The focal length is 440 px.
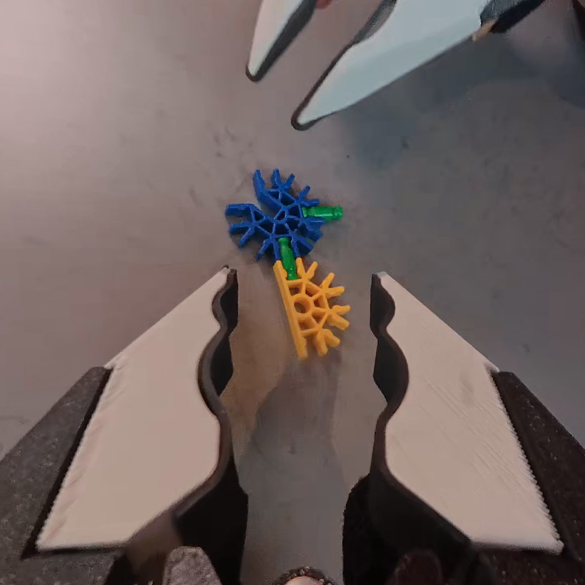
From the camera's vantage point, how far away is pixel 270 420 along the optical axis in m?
0.15

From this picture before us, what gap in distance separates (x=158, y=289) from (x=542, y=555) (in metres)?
0.13

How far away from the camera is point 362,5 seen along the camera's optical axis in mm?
236

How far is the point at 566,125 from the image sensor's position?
0.835 feet

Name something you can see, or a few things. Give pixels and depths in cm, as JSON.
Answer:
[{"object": "blue connector", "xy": [277, 216], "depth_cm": 17.2}, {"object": "short green rod", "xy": [286, 253], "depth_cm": 16.6}, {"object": "yellow connector", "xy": [313, 308], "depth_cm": 16.1}]

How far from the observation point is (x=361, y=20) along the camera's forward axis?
0.23m

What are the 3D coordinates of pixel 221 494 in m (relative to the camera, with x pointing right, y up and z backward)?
(-0.011, -0.033, -0.069)

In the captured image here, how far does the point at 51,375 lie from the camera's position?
0.14 metres

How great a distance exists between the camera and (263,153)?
0.19 meters

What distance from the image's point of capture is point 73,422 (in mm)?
81

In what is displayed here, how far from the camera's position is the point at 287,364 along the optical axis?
0.16 meters

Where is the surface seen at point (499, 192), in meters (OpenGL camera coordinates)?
(0.103, 0.048, -0.220)
